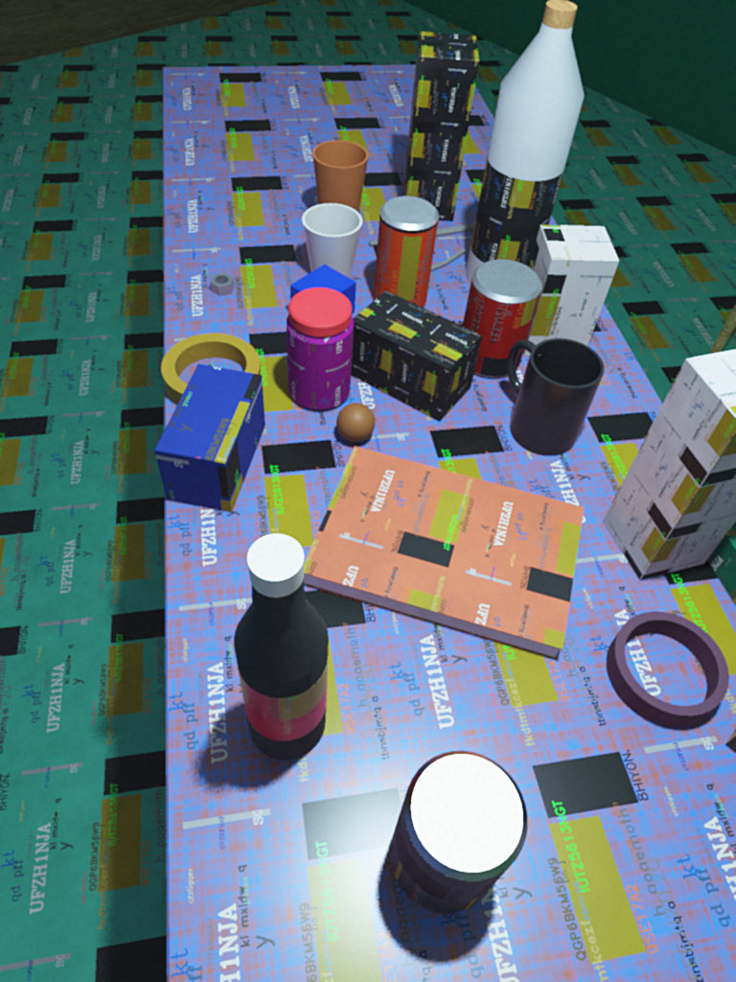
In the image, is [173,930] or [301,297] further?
[301,297]

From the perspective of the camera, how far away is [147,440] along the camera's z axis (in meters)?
1.888

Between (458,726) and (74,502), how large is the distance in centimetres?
140.7

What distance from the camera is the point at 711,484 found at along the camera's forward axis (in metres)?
0.576

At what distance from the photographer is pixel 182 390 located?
2.509 ft

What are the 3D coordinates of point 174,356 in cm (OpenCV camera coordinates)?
(-20.8, -14.5, 79.7)

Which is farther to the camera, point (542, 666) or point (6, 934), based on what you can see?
point (6, 934)

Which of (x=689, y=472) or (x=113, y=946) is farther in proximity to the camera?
(x=113, y=946)

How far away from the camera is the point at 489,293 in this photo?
759mm

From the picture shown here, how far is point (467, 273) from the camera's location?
955 millimetres

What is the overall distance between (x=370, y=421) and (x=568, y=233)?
303 mm

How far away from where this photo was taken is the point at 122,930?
47.86 inches

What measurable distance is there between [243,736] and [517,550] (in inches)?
11.23

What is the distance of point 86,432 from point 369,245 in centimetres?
117.0

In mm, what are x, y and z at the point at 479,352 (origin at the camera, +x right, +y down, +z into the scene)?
(123, -152, 814)

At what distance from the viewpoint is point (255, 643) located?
44.0 cm

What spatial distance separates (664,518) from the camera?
624 millimetres

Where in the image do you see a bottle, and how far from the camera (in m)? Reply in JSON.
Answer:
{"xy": [529, 143], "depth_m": 0.785}
